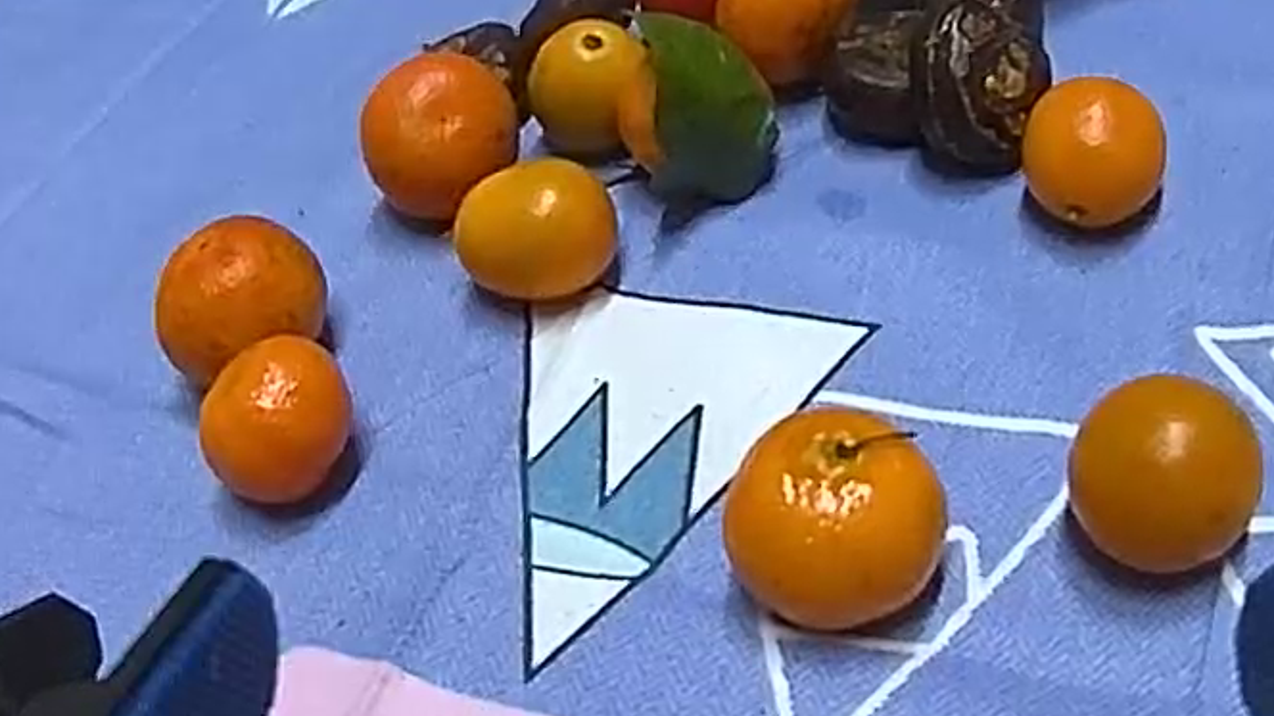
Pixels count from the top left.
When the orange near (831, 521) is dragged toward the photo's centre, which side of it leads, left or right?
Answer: Left
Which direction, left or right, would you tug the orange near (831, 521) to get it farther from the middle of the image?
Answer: Right
